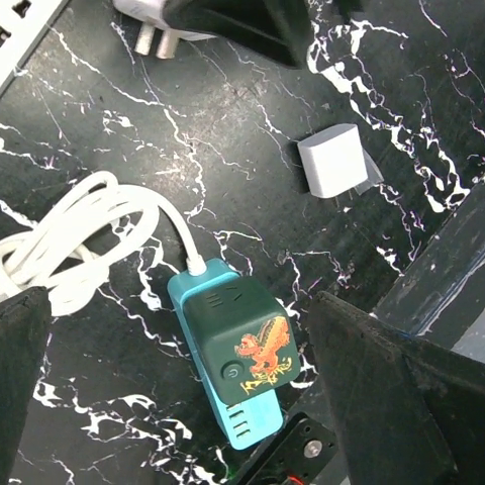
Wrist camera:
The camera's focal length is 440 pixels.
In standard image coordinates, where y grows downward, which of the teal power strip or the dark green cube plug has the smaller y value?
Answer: the dark green cube plug
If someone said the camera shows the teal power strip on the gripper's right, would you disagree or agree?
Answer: agree
